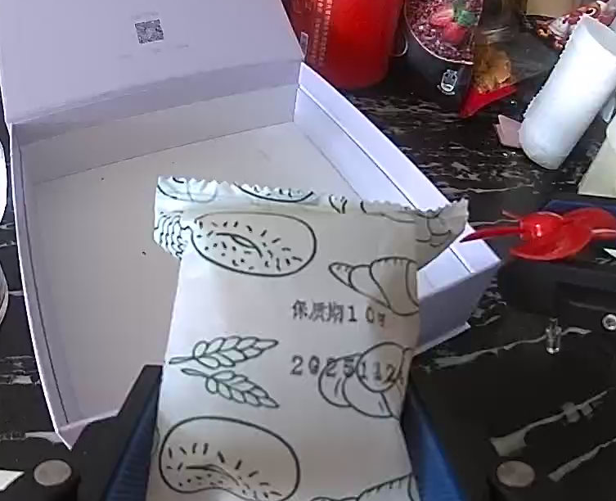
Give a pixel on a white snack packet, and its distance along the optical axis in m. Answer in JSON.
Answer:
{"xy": [292, 371], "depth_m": 0.094}

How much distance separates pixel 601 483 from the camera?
0.22m

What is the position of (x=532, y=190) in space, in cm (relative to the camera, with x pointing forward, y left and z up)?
(38.8, -18.7, 4.9)

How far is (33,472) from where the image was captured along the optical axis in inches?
2.74

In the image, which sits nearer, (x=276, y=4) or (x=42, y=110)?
(x=42, y=110)

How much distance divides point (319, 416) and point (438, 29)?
418mm

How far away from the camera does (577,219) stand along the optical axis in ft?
0.47

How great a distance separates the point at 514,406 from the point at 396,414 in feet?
0.64

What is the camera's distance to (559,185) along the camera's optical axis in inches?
15.69

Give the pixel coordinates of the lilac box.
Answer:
(39, 289)

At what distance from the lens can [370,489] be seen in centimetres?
8.9

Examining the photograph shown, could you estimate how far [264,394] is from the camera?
92 millimetres

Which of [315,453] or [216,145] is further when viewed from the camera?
[216,145]

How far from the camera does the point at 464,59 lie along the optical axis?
423mm

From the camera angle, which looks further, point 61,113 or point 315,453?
point 61,113

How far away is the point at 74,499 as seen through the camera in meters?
0.07

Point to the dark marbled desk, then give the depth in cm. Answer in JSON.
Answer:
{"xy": [546, 419], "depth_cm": 24.9}

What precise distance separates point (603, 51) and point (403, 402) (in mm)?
347

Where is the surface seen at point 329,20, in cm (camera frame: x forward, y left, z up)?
(40.0, -2.0, 19.7)

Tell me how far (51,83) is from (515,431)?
35.6cm
